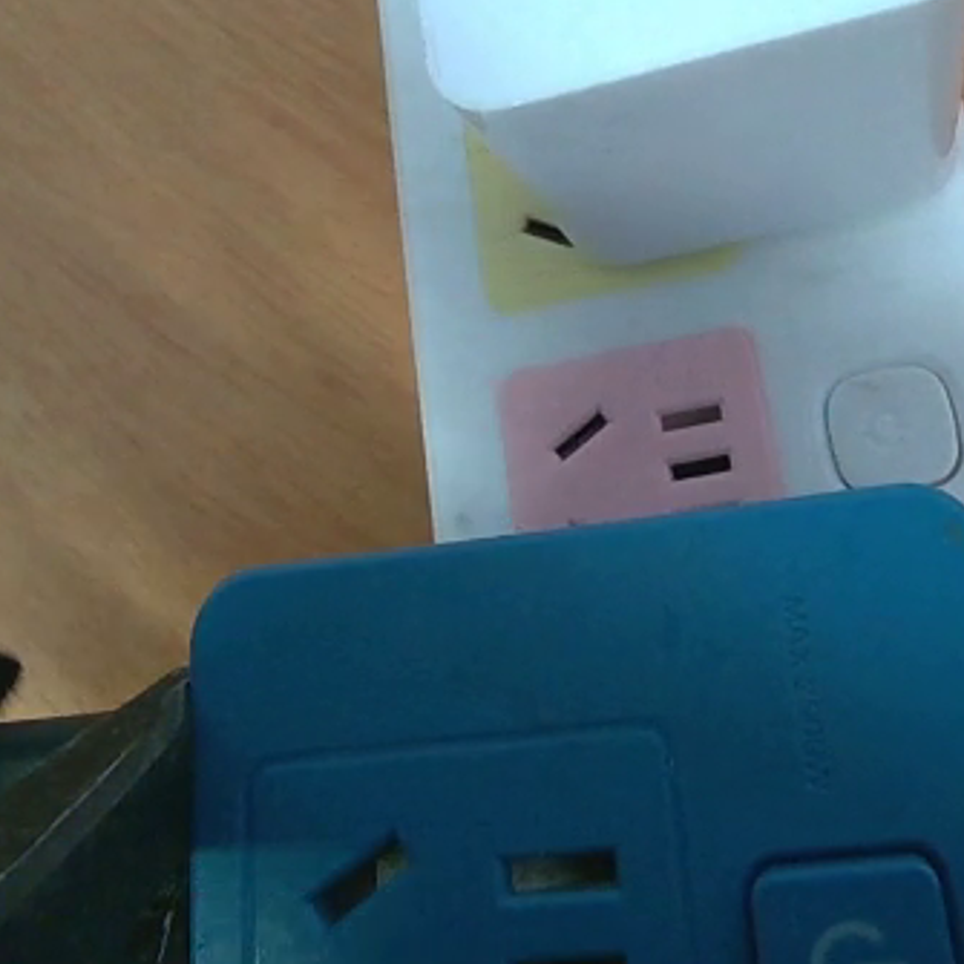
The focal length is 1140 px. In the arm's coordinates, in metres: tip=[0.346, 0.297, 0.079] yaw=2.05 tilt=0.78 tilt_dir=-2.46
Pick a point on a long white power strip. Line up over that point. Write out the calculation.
Long white power strip: at (873, 340)
Spot straight below the gripper: (626, 732)
Error right in the image ≈ 0.023 m
Error up in the image ≈ 0.044 m
Image right, in the arm's axes = (cos(yaw), sin(yaw)) = (cos(2.05), sin(2.05)) = (-0.461, 0.887)
Image up, in the arm's axes = (-sin(yaw), cos(yaw)) = (-0.887, -0.461)
Move = error right × image right + error up × image up = 0.023 × (-0.461, 0.887) + 0.044 × (-0.887, -0.461) = (-0.050, 0.000) m
Goal = tip + move = (0.346, 0.297) + (-0.050, 0.000) = (0.296, 0.297) m
Distance to move = √((-0.050)² + 0.000²) = 0.050 m
Lined up to begin with (within 0.02 m)? 0.050 ≥ 0.02, so no
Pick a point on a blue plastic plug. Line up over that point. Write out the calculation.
Blue plastic plug: at (669, 772)
Spot straight below the gripper: (626, 732)
Error right in the image ≈ 0.007 m
Error up in the image ≈ -0.002 m
Image right, in the arm's axes = (cos(yaw), sin(yaw)) = (cos(2.05), sin(2.05)) = (-0.461, 0.887)
Image up, in the arm's axes = (-sin(yaw), cos(yaw)) = (-0.887, -0.461)
Move = error right × image right + error up × image up = 0.007 × (-0.461, 0.887) + (-0.002) × (-0.887, -0.461) = (-0.001, 0.007) m
Goal = tip + move = (0.346, 0.297) + (-0.001, 0.007) = (0.345, 0.304) m
Distance to move = √((-0.001)² + 0.007²) = 0.007 m
Lined up to begin with (within 0.02 m)? 0.007 < 0.02, so yes
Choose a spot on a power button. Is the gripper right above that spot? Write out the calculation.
Power button: at (853, 942)
Spot straight below the gripper: (626, 732)
Error right in the image ≈ 0.019 m
Error up in the image ≈ -0.012 m
Image right, in the arm's axes = (cos(yaw), sin(yaw)) = (cos(2.05), sin(2.05)) = (-0.461, 0.887)
Image up, in the arm's axes = (-sin(yaw), cos(yaw)) = (-0.887, -0.461)
Move = error right × image right + error up × image up = 0.019 × (-0.461, 0.887) + (-0.012) × (-0.887, -0.461) = (0.002, 0.022) m
Goal = tip + move = (0.346, 0.297) + (0.002, 0.022) = (0.348, 0.319) m
Distance to move = √(0.002² + 0.022²) = 0.022 m
Lined up (within 0.02 m)? 0.022 ≥ 0.02, so no
